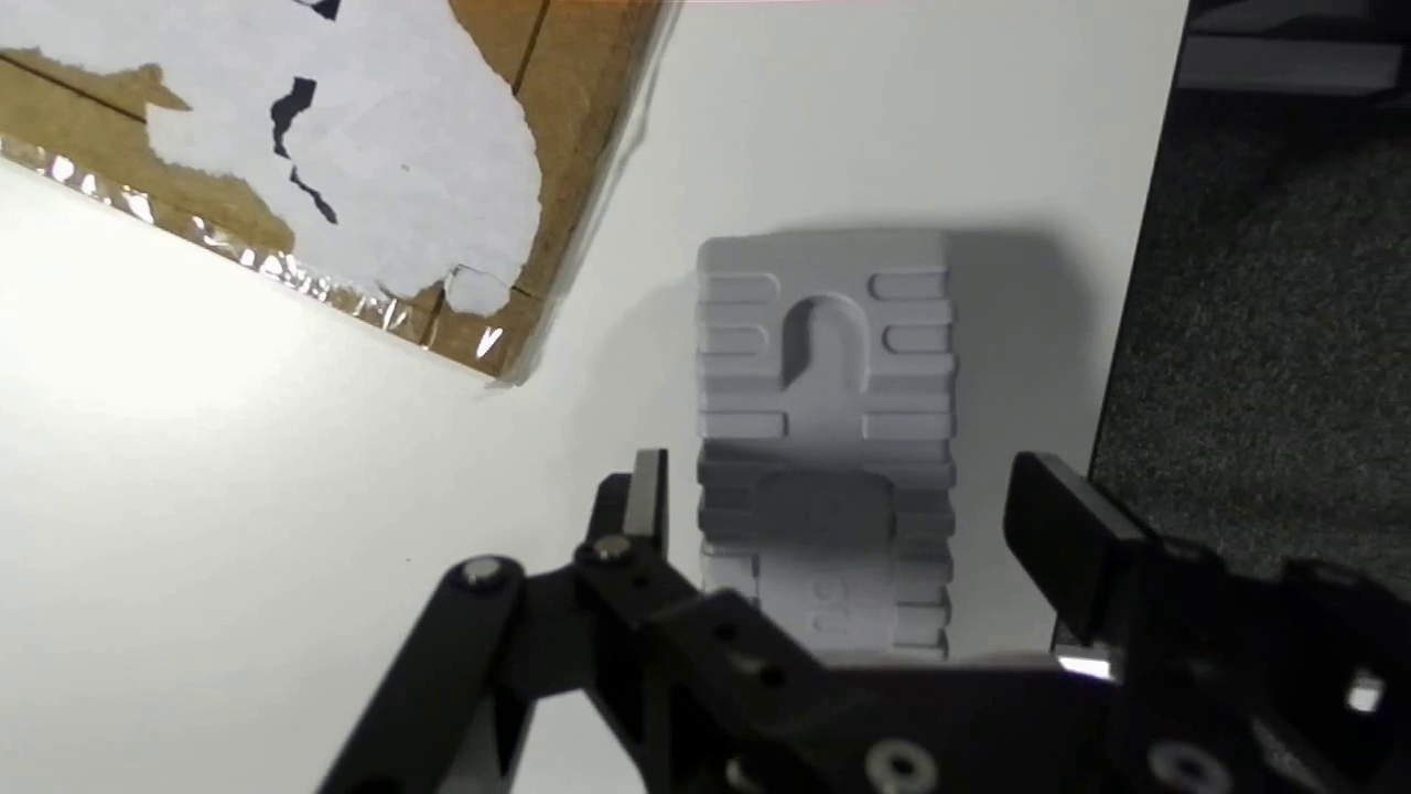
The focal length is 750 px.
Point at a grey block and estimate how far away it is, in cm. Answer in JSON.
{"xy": [824, 426], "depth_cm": 15.4}
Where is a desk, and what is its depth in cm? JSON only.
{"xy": [277, 497], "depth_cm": 23.1}
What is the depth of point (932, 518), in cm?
15.2
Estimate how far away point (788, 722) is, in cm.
7.5
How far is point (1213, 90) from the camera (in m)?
0.841
